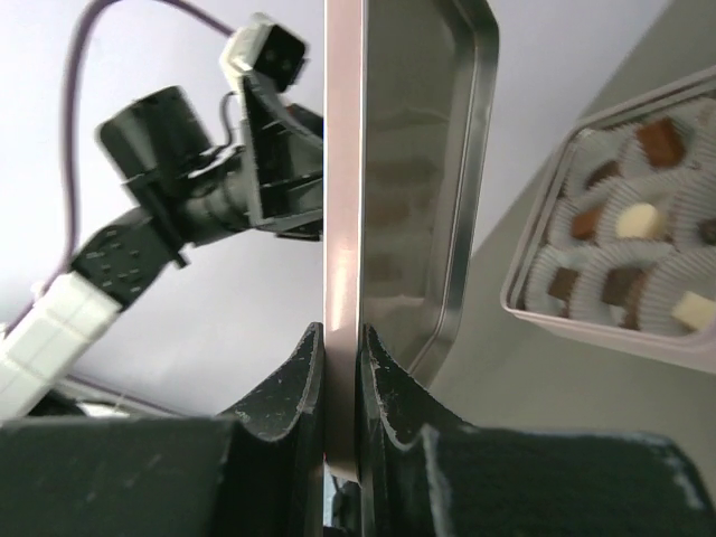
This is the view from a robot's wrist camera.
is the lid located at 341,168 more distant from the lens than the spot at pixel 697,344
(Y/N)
N
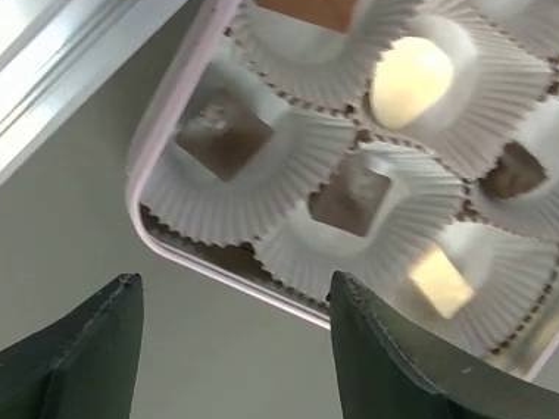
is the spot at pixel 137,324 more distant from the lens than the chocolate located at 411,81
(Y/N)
N
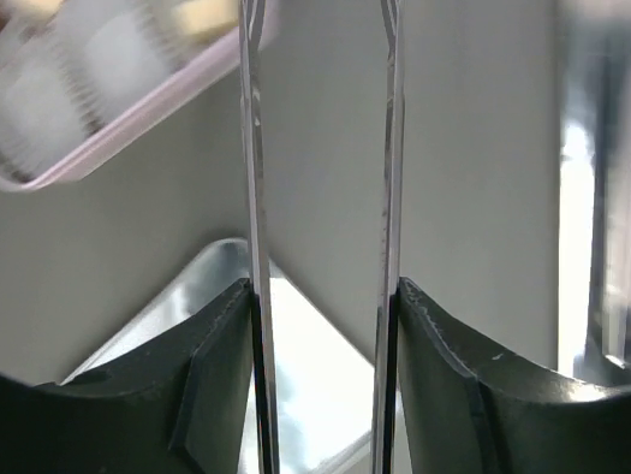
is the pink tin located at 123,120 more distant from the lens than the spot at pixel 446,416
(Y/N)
Y
